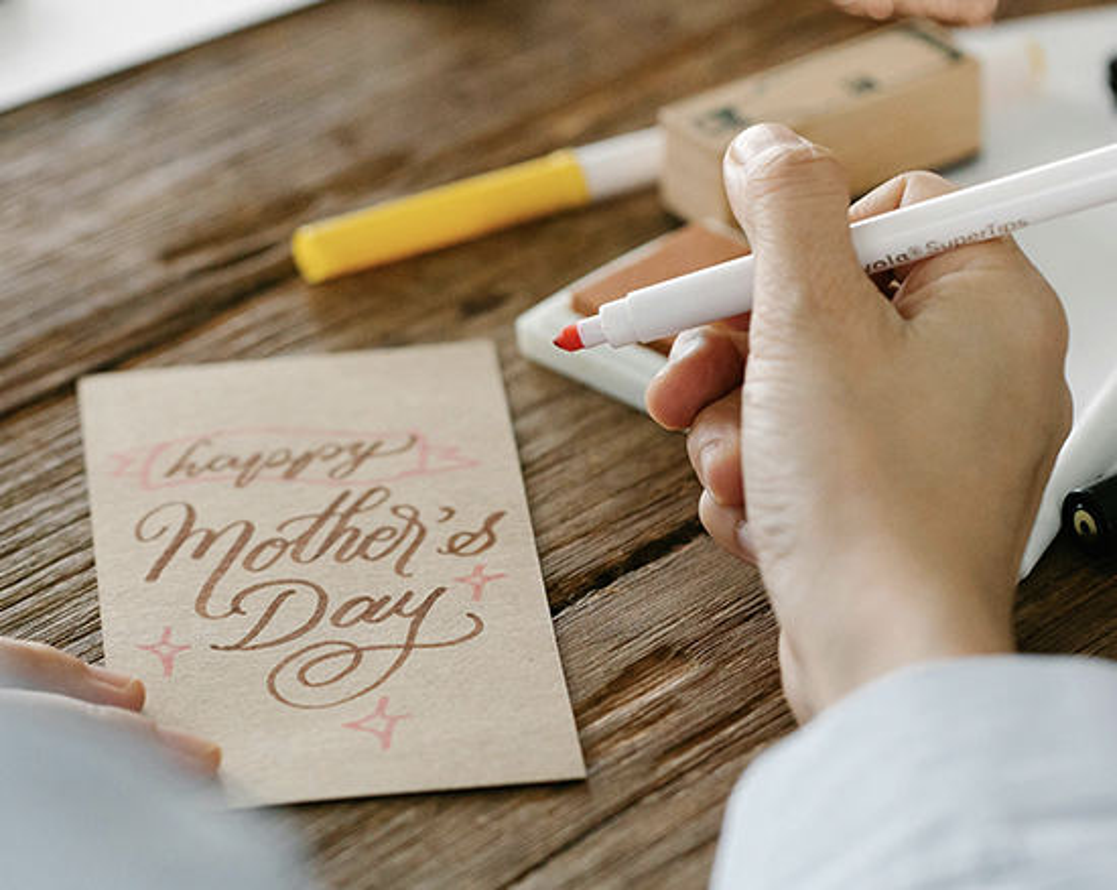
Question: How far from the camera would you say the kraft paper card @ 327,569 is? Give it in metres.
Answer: The camera is 0.428 m from the kraft paper card @ 327,569.

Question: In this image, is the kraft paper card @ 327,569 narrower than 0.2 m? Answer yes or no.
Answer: Yes

